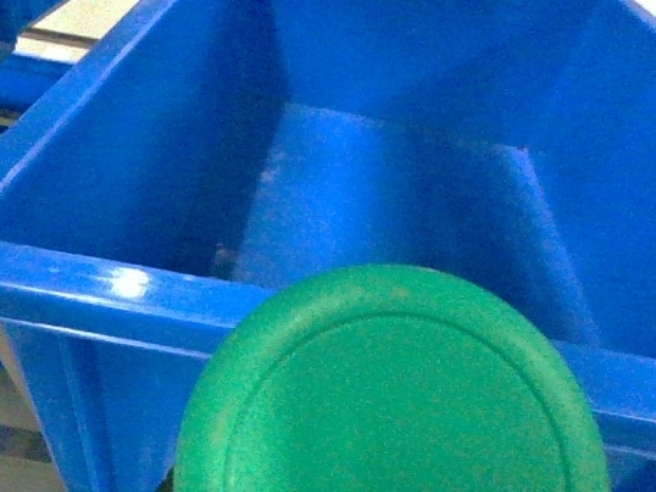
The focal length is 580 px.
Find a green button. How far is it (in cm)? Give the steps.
Pixel: (392, 435)
Edges: (181, 425), (597, 425)
Span in pixels = 597 − 181 = 416 px
True span ≈ 5.0 cm
Distance from the camera = focal length × true span / span in pixels = 580 × 5.0 / 416 = 7.0 cm
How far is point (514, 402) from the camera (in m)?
0.07
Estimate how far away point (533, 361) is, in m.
0.07
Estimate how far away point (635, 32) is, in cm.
45.6
